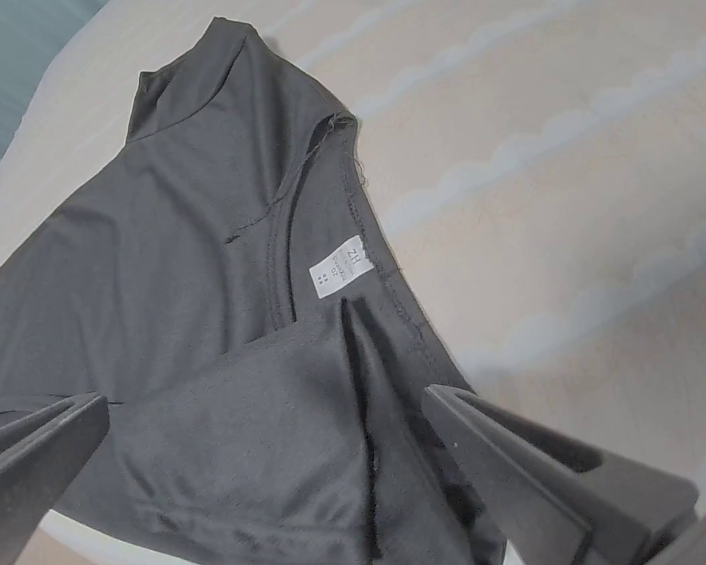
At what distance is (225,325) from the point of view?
0.616 feet

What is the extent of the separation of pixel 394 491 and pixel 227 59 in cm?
31.3

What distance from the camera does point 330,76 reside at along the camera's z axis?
216 mm

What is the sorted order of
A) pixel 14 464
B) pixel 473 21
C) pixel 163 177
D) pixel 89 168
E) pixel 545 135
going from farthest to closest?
pixel 89 168
pixel 163 177
pixel 473 21
pixel 545 135
pixel 14 464

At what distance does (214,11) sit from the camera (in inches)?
12.60

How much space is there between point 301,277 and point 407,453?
0.097 m

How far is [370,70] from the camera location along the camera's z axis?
0.205 metres

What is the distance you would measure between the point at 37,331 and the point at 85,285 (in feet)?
0.330

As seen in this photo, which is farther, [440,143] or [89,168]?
[89,168]

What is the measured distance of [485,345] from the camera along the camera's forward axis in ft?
0.477

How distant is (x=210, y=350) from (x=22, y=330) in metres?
0.303

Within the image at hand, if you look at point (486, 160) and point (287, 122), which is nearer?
point (486, 160)

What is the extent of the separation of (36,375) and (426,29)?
0.452m

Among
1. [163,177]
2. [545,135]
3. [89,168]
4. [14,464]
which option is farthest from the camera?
[89,168]

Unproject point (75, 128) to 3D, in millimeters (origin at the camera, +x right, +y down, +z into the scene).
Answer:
(-438, -241, 401)

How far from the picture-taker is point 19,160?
53.9 centimetres

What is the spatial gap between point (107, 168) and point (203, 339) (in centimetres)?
24.9

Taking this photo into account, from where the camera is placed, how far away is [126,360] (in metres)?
0.211

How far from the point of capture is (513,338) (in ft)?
0.466

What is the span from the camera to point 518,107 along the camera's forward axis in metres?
0.163

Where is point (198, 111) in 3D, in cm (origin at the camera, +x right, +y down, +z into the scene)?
(-12.9, -14.7, 25.5)

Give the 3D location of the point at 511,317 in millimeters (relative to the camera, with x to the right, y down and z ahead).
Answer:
(65, 15, 144)

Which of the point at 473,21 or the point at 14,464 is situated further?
the point at 473,21
